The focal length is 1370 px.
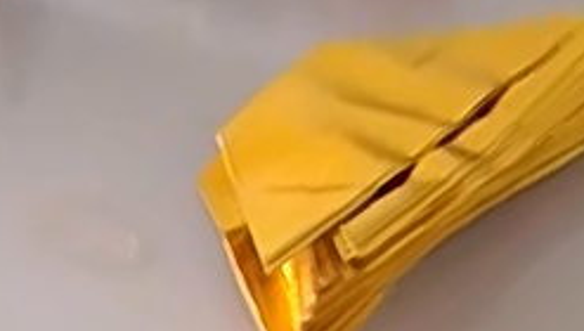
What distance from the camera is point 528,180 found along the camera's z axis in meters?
0.575

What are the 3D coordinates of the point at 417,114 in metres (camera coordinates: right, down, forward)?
(0.051, -0.021, 0.565)

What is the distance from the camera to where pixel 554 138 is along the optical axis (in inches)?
22.83

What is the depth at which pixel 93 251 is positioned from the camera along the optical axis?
21.73 inches

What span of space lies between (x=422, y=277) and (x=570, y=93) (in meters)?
0.109

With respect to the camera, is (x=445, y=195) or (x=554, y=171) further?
(x=554, y=171)

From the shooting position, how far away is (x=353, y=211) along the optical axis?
1.640 feet

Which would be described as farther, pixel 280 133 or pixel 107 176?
pixel 107 176

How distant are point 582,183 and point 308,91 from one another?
0.125m

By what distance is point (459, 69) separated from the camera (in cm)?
59.4

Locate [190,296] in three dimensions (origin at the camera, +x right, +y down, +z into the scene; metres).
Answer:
(-0.039, 0.051, 0.531)

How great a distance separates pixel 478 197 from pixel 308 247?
0.088m

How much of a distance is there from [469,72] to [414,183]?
0.094m

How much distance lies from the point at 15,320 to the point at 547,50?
26.0 centimetres

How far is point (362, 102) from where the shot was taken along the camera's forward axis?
0.558 m

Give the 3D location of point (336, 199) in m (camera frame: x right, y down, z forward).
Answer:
(0.016, 0.012, 0.501)

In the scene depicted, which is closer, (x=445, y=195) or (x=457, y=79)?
(x=445, y=195)

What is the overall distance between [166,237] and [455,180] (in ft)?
0.392

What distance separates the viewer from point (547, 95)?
58.6 centimetres

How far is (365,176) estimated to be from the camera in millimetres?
526

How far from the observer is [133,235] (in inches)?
22.27
